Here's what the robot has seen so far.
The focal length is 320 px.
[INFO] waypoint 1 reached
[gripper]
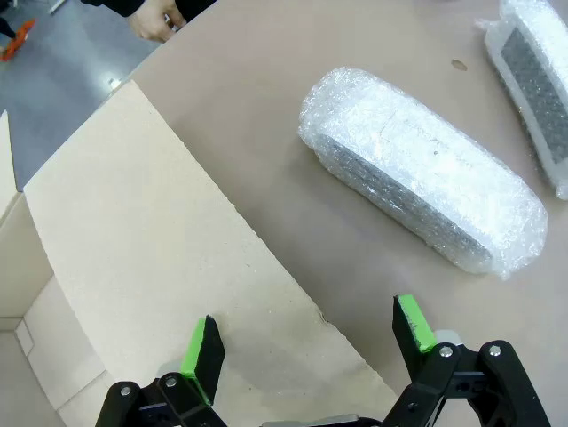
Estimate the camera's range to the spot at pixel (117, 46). The spot at pixel (117, 46) sits 1375mm from the camera.
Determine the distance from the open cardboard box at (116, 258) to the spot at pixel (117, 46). The actual distance between the open cardboard box at (116, 258) and the spot at pixel (117, 46) is close to 1721mm.
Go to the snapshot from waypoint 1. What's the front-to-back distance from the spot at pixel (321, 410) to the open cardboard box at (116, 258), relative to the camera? Subtracting the depth of the spot at pixel (321, 410) from that of the open cardboard box at (116, 258) gives 29mm.
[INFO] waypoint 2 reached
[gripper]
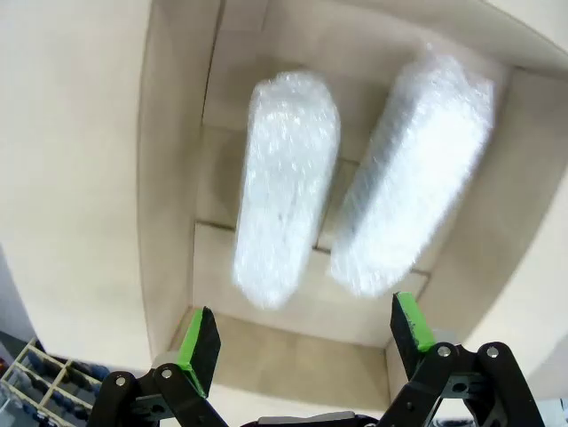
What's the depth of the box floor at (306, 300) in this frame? The camera sees the box floor at (306, 300) at a depth of 338mm.
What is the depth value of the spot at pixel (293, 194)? The spot at pixel (293, 194) sits 195mm from the camera.
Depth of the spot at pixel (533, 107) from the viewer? The camera's distance to the spot at pixel (533, 107) comes out to 173mm.
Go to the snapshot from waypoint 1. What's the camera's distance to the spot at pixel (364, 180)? The spot at pixel (364, 180) has a depth from the camera of 203mm.
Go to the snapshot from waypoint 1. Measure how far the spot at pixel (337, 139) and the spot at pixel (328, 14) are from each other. Measured in 3D, the distance from the spot at pixel (337, 139) to the spot at pixel (328, 14) is 181mm.
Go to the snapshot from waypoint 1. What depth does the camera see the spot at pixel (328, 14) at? Along the camera's viewing axis, the spot at pixel (328, 14) is 271mm out.
